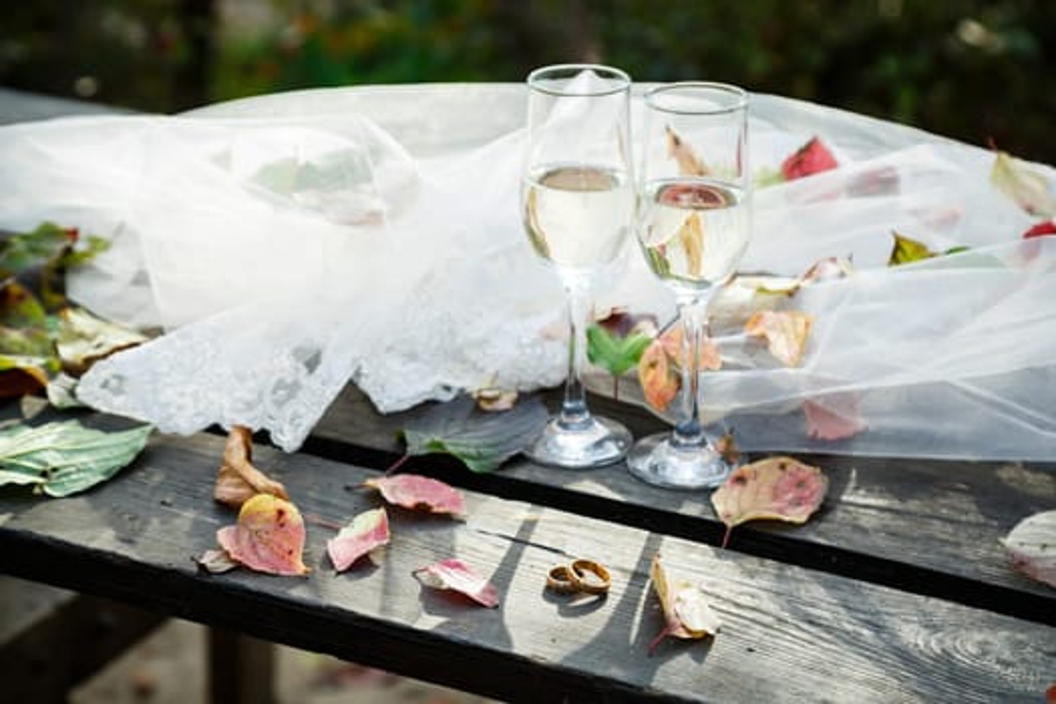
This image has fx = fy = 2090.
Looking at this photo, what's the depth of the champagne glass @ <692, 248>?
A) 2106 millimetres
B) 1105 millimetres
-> B
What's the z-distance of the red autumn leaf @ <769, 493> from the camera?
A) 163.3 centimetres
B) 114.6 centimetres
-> B
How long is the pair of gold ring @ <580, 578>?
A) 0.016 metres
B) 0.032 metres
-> B
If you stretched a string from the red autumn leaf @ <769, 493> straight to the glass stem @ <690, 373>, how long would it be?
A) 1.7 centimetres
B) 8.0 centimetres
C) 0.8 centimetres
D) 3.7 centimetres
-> B
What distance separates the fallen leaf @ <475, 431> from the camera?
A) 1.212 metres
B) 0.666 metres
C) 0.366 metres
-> A
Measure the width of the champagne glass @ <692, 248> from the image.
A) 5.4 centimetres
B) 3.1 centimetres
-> A
